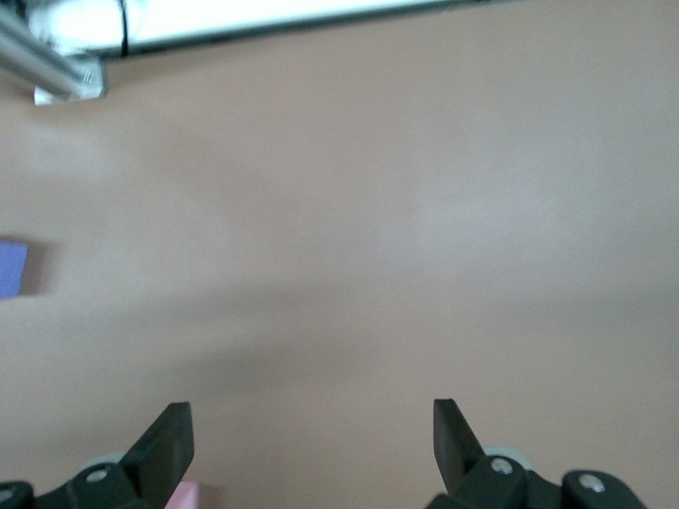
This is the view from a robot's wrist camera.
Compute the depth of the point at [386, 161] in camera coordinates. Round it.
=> 47cm
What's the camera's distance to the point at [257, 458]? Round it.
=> 48cm
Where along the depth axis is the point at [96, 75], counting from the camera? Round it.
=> 47cm
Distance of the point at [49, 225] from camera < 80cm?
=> Yep
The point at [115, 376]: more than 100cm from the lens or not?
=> Nope
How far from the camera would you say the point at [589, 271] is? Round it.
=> 46cm
